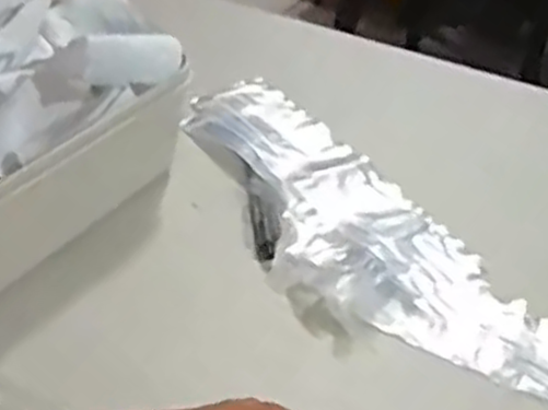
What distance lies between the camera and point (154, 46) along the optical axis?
46.7 centimetres

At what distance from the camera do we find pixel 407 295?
459mm

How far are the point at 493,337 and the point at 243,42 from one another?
0.345 m

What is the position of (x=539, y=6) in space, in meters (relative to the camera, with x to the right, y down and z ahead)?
(0.584, -0.435, 1.951)

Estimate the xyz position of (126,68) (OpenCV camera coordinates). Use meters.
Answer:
(-0.084, -0.076, 0.459)

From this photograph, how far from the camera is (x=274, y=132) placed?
582 mm

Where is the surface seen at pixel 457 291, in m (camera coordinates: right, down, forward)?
(0.102, 0.050, 0.467)

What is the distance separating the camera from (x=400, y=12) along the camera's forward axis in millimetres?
2021

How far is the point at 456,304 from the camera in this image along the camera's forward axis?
1.507 ft

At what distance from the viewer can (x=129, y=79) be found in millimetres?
464

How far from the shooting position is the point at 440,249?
503mm

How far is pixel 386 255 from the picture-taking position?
489mm

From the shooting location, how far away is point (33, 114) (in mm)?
469
